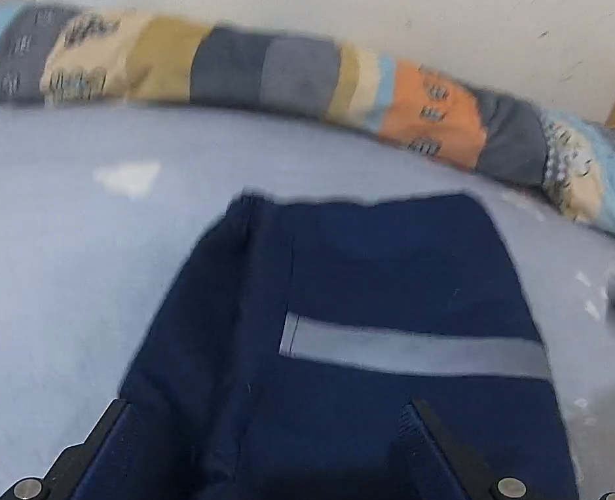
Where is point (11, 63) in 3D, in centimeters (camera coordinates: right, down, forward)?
(-51.1, -35.8, 52.1)

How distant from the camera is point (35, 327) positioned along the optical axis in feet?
0.754

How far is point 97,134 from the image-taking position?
0.497m

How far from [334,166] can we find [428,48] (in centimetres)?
77.2

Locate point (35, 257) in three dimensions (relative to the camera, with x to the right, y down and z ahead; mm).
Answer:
(-226, 0, 283)

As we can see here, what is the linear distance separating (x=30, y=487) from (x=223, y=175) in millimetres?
418

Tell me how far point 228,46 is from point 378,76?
245 mm

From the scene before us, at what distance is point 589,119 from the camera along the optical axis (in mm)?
1142

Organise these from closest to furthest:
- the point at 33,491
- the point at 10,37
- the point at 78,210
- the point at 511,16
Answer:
the point at 33,491, the point at 78,210, the point at 10,37, the point at 511,16

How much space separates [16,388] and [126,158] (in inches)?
12.94

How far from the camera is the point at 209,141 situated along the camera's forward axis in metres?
0.526

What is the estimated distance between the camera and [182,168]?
450mm

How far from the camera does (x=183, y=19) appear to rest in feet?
2.032

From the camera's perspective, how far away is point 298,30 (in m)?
1.018

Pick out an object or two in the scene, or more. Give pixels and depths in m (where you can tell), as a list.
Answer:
- long patchwork bolster [242,69]: 0.580 m
- navy garment [372,285]

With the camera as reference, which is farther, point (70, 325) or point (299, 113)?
point (299, 113)

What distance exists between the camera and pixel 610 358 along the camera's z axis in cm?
33.9

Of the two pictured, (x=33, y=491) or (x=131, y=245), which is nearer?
(x=33, y=491)
